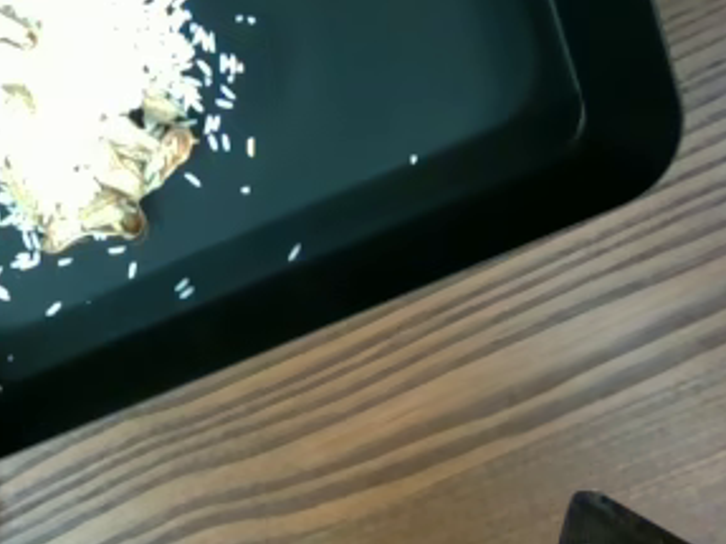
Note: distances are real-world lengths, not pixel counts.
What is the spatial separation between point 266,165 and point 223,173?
0.015m

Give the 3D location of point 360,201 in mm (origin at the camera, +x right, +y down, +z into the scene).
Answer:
(-2, -25, 291)

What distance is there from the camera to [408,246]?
29.3 cm

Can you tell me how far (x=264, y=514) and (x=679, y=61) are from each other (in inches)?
8.66

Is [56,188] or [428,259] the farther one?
[428,259]

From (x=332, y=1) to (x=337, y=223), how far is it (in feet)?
0.247

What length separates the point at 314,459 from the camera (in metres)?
0.320

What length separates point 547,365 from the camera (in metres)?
0.329

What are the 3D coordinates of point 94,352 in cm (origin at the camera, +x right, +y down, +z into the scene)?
(-9.6, 3.0, 28.5)

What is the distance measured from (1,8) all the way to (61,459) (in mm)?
166

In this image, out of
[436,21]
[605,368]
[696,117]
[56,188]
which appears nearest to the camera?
[56,188]

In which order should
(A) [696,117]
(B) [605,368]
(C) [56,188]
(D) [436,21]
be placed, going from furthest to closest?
(B) [605,368] > (A) [696,117] > (D) [436,21] > (C) [56,188]

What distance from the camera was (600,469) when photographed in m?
0.347

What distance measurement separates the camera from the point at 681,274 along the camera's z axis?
329mm

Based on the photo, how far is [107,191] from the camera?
0.852ft

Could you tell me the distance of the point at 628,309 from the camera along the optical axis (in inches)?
12.94

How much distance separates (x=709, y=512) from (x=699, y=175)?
0.136m

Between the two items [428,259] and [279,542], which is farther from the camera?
[279,542]

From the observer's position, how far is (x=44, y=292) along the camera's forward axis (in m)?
0.276

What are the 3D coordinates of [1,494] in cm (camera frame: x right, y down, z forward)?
(-13.8, 8.6, 29.7)

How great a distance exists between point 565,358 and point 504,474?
0.168 ft

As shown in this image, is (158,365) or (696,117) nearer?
(158,365)

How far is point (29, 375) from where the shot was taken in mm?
283
